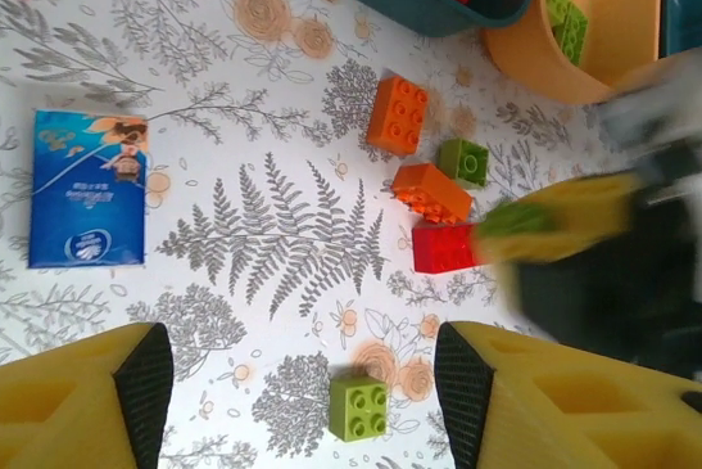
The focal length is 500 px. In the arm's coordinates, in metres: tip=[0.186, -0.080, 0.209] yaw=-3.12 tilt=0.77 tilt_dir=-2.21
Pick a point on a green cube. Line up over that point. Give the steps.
Green cube: pixel (358, 404)
Going straight down, the gripper lands at: (112, 270)
Offset right in the image ≈ 0.145 m
Offset up in the image ≈ -0.088 m
Image right, in the arm's axes = (cos(yaw), sin(yaw)) = (cos(-3.12), sin(-3.12)) = (-1.000, -0.022)
Image up, in the arm's axes = (-sin(yaw), cos(yaw)) = (0.022, -1.000)
Move = offset right · image right + offset up · image up = 0.145 · (-1.000, -0.022) + (-0.088) · (0.022, -1.000) = (-0.147, 0.085) m
Target = tip + move = (0.186, -0.080) + (-0.147, 0.085) = (0.039, 0.005) m
Distance to move = √((-0.147)² + 0.085²) = 0.170 m
Already lined up (within 0.02 m)? 0.170 ≥ 0.02, so no
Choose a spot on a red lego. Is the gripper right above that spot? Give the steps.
Red lego: pixel (440, 244)
Going straight down, the gripper lands at: (112, 270)
Offset right in the image ≈ 0.219 m
Offset up in the image ≈ 0.007 m
Image right, in the arm's axes = (cos(yaw), sin(yaw)) = (cos(-3.12), sin(-3.12)) = (-1.000, -0.022)
Image up, in the arm's axes = (-sin(yaw), cos(yaw)) = (0.022, -1.000)
Move = offset right · image right + offset up · image up = 0.219 · (-1.000, -0.022) + 0.007 · (0.022, -1.000) = (-0.219, -0.012) m
Target = tip + move = (0.186, -0.080) + (-0.219, -0.012) = (-0.033, -0.092) m
Distance to move = √((-0.219)² + (-0.012)²) = 0.219 m
Lined up (within 0.02 m)? 0.219 ≥ 0.02, so no
